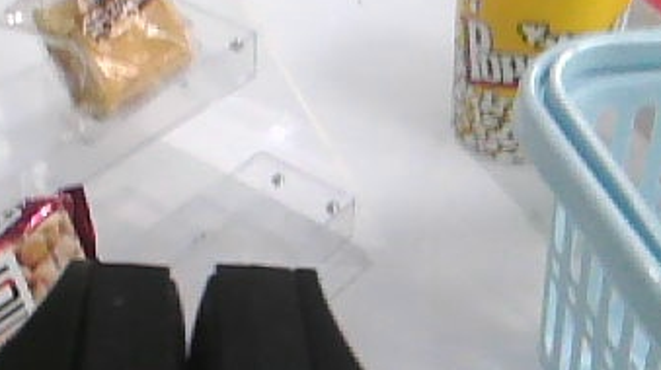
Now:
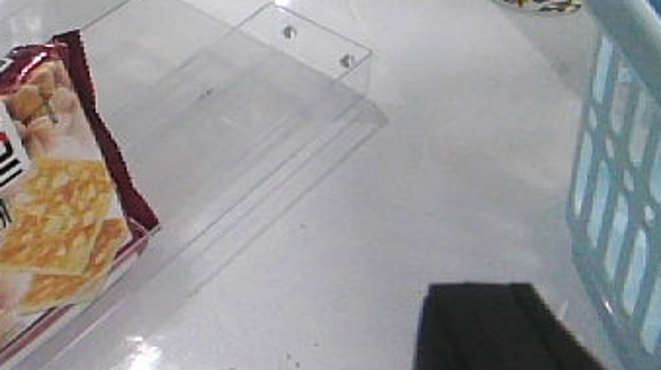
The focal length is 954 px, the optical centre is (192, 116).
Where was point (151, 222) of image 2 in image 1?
hidden
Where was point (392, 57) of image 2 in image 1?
[375, 206]
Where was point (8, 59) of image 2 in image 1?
[18, 210]
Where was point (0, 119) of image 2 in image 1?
[10, 267]
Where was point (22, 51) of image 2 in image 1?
[31, 203]
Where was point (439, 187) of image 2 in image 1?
[420, 332]
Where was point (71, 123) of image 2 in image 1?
hidden
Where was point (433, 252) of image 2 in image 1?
out of view
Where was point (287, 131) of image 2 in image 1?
hidden
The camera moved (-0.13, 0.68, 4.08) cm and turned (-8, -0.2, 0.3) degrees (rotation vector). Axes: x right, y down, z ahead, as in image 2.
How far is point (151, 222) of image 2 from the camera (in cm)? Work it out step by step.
In image 1: hidden, so can't triangulate
Depth by eye: about 48.6 cm
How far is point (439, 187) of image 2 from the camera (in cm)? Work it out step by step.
In image 1: (420, 332)
Lens distortion: small
Corrected for the turn = (420, 332) rotated by (8, 0.2, -0.3) degrees = (419, 194)
Disparity in x = 419 - 439 = -20 px
Pixels from centre = 419 - 192 = 227 px
Depth = (focal length * move right - pixels from centre * move ahead) / disparity = (954 * (-0.13) - 227 * 4.08) / (-20) = (-124.02 - 926.16) / (-20) = -1050.18 / (-20) = 52.5 cm
